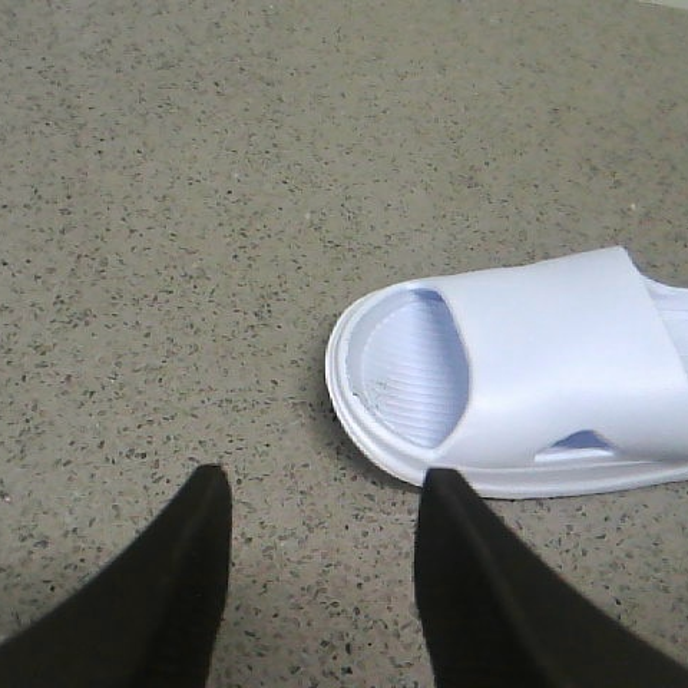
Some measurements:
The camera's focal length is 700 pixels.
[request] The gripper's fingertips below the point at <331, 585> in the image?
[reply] No.
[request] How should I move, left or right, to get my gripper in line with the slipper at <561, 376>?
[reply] Right.
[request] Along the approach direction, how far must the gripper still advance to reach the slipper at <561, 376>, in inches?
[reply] 5.1 in.
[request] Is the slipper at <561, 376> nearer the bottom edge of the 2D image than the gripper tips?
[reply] No.
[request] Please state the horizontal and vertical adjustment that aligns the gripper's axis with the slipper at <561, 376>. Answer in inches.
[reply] Right by 3.3 in and down by 1.5 in.
